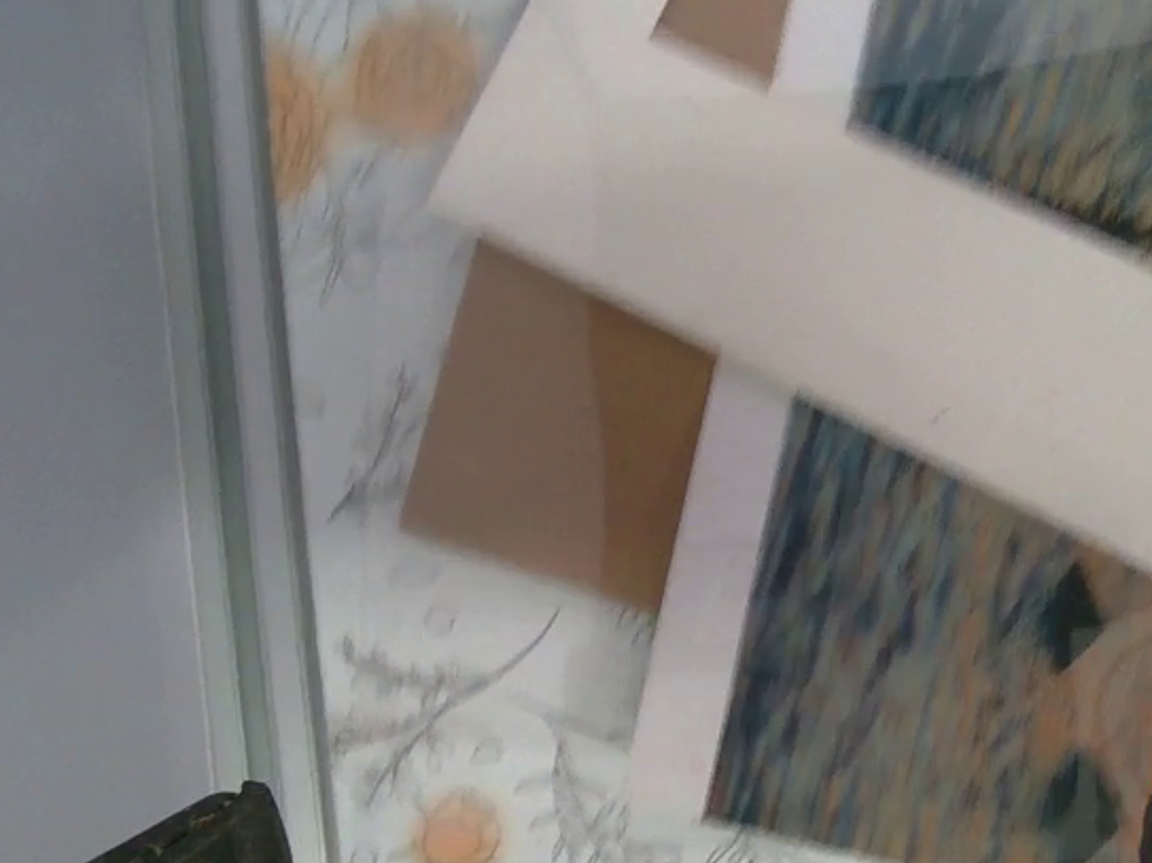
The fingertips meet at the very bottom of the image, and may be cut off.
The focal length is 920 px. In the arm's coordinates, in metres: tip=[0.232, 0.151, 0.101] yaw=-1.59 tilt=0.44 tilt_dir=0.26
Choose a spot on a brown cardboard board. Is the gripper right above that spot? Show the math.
Brown cardboard board: pixel (559, 444)
Spot straight below the gripper: (766, 678)
Gap right in the image ≈ -0.042 m
Gap up in the image ≈ 0.046 m
Image right, in the arm's axes = (cos(yaw), sin(yaw)) = (cos(-1.59), sin(-1.59)) = (-0.019, -1.000)
Image up, in the arm's axes = (-sin(yaw), cos(yaw)) = (1.000, -0.019)
Move = gap right × image right + gap up × image up = -0.042 × (-0.019, -1.000) + 0.046 × (1.000, -0.019) = (0.047, 0.041) m
Target = tip + move = (0.232, 0.151) + (0.047, 0.041) = (0.279, 0.192) m
Length of the move = √(0.047² + 0.041²) = 0.062 m
Lined up (within 0.02 m)? 0.062 ≥ 0.02, so no
